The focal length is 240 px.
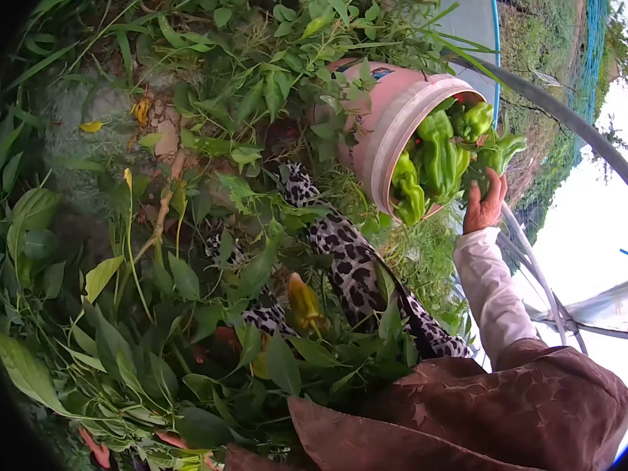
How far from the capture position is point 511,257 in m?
0.954

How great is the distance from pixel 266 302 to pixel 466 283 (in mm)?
416

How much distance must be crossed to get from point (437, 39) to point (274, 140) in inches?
17.27

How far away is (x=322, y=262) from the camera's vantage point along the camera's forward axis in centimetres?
50.1

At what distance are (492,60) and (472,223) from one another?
1.169 feet

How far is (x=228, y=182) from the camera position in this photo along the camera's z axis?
1.074ft

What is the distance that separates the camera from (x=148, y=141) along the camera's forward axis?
0.397 meters

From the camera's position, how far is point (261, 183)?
640 millimetres

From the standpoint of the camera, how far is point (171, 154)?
0.451m

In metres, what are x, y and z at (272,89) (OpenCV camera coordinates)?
(-0.071, -0.227, 0.326)

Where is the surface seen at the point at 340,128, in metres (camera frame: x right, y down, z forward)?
(0.046, -0.196, 0.413)

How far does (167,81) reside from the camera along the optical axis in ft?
1.136

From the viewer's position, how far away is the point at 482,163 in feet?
1.220

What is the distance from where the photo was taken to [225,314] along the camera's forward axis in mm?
248

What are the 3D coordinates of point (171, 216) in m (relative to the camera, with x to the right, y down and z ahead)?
(-0.386, -0.044, 0.568)
